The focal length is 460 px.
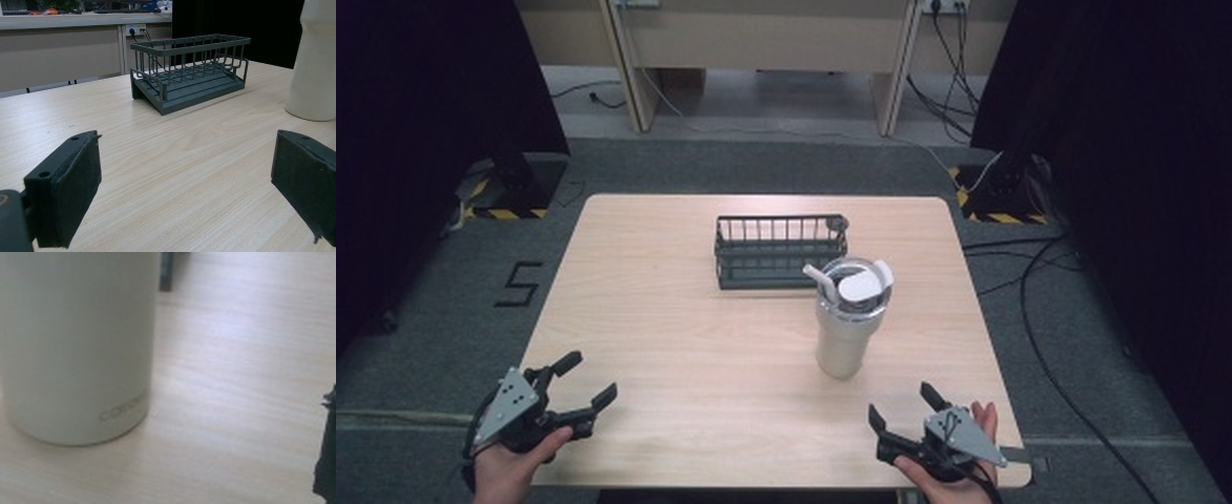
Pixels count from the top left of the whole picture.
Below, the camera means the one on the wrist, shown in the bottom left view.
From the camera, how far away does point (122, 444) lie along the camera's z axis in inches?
8.74

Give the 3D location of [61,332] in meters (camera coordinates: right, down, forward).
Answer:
(-0.043, -0.018, 0.178)

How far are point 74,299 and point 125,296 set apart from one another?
2.1cm

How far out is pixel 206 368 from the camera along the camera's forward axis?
0.278 metres

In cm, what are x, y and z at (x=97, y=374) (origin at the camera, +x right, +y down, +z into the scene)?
(-3.1, -0.1, 19.4)

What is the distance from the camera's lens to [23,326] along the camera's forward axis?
0.179m

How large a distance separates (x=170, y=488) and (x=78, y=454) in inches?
1.80

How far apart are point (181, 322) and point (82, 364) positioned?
144 millimetres

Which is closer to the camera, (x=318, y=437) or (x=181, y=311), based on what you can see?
(x=318, y=437)

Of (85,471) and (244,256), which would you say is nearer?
(85,471)

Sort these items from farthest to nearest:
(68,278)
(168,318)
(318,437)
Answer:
(168,318)
(318,437)
(68,278)

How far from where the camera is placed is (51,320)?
0.175 metres

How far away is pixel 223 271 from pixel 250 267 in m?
0.026

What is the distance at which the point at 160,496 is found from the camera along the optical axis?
199mm

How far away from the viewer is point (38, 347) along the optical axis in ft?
0.601

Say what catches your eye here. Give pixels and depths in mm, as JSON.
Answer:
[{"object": "tumbler", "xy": [70, 280], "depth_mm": 166}]

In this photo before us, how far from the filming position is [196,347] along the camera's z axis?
296mm

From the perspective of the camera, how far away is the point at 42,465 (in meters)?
0.205
